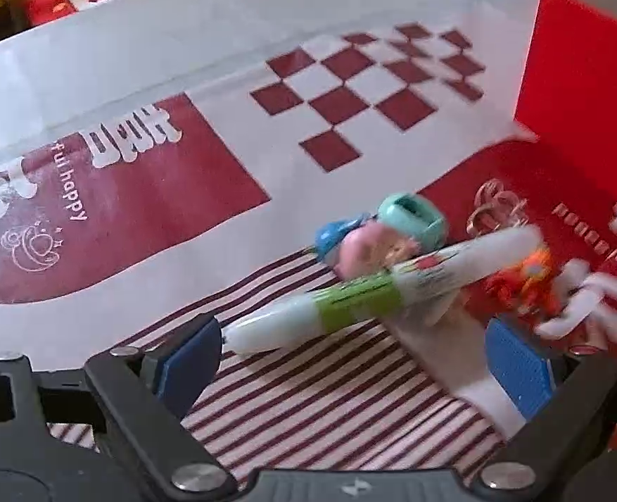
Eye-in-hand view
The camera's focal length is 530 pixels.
(1) Which one's nearer, point (302, 325) or point (390, 170)?
Solution: point (302, 325)
(2) What is the Euclidean distance between point (302, 325) and point (558, 137)? In centimeters, please.
Solution: 22.4
(3) Tell me how far into the scene point (234, 264) sits, measured from the camera. In centimeters, please.
Solution: 26.6
(4) What is the true 3D distance from point (312, 188) to point (193, 158)? In centimeters, please.
Solution: 7.8
(5) How much greater is the camera distance to point (193, 158) than to point (69, 259)? In centimeters, please.
Solution: 5.3
(6) What is the depth value of point (312, 188)? In centimeters, please.
Solution: 30.3
